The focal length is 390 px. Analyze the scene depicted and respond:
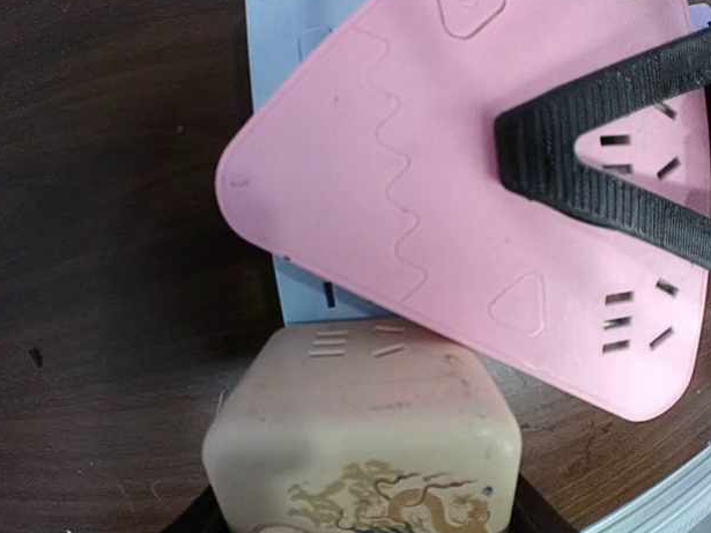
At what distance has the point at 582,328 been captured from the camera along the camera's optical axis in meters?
0.078

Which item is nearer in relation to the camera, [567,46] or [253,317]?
[567,46]

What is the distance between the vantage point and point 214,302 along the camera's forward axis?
0.142 meters

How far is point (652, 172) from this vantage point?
65 millimetres

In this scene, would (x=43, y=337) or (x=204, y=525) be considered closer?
(x=204, y=525)

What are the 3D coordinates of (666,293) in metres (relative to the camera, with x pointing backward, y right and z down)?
(-0.071, 0.073, 0.006)

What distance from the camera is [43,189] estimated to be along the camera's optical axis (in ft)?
0.406

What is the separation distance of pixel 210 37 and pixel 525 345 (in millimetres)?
151

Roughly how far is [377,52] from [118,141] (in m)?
0.112

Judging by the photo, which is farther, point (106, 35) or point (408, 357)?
point (106, 35)

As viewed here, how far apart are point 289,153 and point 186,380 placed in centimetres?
10.9

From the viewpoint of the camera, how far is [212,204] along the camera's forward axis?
138mm

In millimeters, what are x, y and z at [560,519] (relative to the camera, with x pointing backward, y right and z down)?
(-57, 39, 49)

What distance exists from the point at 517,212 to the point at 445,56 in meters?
0.035

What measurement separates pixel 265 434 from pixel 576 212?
0.229ft

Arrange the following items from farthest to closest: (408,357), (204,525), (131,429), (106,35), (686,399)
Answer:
1. (686,399)
2. (131,429)
3. (106,35)
4. (408,357)
5. (204,525)

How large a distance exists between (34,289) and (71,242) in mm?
30

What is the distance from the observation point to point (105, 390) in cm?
13.8

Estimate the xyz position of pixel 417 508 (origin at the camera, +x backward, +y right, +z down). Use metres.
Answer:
(-0.055, 0.010, 0.040)

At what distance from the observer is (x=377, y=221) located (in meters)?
0.082

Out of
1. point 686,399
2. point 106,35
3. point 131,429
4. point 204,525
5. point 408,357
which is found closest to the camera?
point 204,525

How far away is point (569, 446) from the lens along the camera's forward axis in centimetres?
18.4

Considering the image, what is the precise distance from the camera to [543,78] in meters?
0.065
